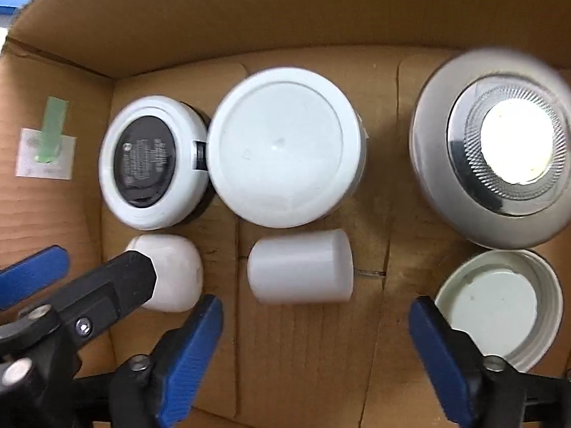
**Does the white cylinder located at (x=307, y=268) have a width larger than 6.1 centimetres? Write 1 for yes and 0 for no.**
0

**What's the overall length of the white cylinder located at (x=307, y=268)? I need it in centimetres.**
Looks like 5 centimetres.

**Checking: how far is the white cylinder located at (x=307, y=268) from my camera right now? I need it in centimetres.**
Maybe 13 centimetres.

